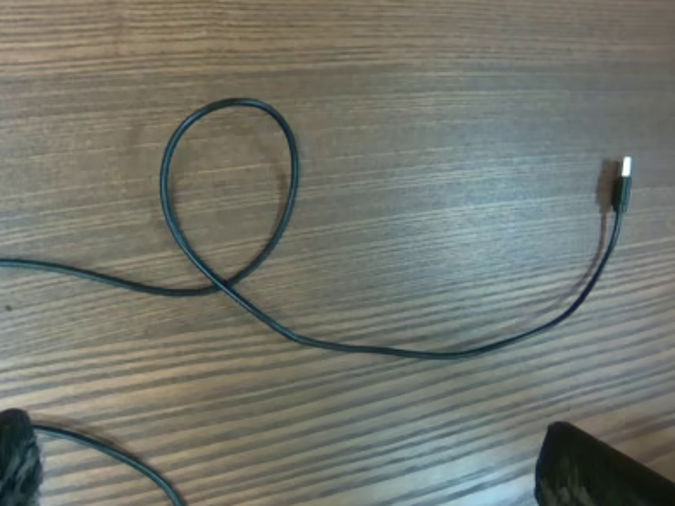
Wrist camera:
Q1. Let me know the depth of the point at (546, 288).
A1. 347 mm

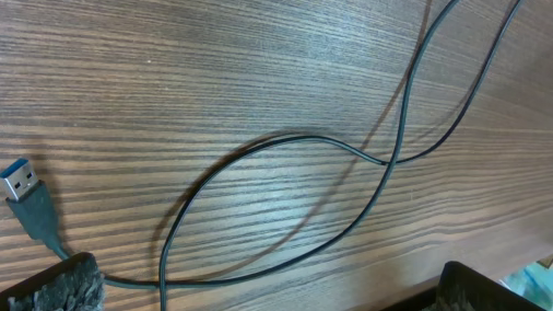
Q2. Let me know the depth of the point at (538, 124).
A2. 411 mm

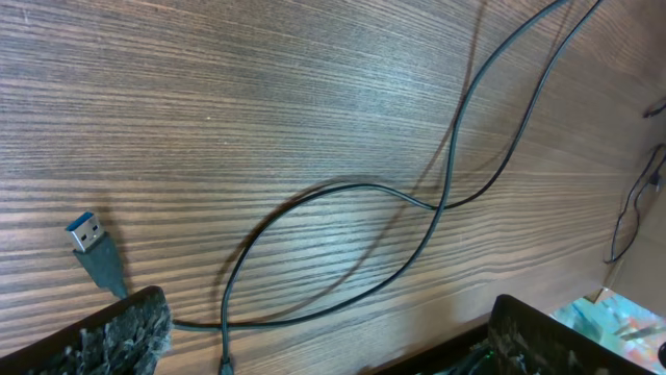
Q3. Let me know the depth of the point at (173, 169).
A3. 163 mm

